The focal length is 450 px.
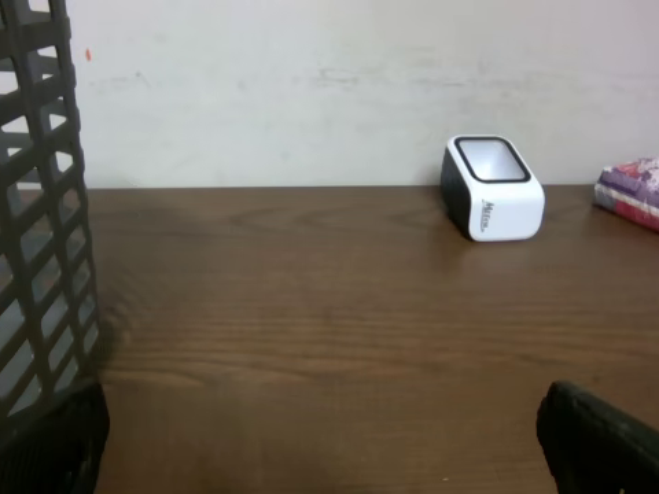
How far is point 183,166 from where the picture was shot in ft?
1.957

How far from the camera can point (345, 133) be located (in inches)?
23.59

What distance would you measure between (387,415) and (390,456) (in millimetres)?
31

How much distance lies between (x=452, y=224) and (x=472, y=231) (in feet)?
0.162

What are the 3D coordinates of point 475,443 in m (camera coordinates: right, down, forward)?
(0.093, 0.126, 0.285)

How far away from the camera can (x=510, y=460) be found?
10.85 inches

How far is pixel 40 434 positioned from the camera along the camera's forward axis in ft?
0.248

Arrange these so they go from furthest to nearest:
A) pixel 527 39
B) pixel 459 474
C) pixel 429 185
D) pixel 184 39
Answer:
pixel 429 185, pixel 527 39, pixel 184 39, pixel 459 474

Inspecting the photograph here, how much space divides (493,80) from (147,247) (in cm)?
47.7

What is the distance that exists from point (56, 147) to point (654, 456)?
24.8 centimetres

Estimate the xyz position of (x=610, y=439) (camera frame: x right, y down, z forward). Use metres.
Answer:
(0.046, 0.032, 0.074)

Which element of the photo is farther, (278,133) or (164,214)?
(278,133)

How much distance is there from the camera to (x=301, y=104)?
57.3 cm

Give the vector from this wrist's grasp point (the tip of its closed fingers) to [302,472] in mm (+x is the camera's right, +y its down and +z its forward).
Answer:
(-13, 100, 168)

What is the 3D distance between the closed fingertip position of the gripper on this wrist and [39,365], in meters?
0.189

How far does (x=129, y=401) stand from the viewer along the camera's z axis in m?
0.301

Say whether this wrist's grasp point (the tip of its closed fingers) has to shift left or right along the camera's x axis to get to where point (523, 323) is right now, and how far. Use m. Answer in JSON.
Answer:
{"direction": "right", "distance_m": 0.171}

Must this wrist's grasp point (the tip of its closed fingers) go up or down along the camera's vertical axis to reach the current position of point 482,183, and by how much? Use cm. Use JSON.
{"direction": "up", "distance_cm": 10.4}

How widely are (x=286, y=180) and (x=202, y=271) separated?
0.227m

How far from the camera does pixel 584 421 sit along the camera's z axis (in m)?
0.081

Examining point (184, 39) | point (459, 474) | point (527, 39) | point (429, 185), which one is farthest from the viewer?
point (429, 185)

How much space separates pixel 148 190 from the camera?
1.969 feet

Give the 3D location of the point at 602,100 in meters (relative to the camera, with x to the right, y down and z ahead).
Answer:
(0.375, -0.201, 0.616)

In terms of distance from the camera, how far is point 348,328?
37.5 cm

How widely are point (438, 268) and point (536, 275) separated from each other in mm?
99

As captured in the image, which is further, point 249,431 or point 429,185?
point 429,185

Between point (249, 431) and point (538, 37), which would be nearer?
point (249, 431)
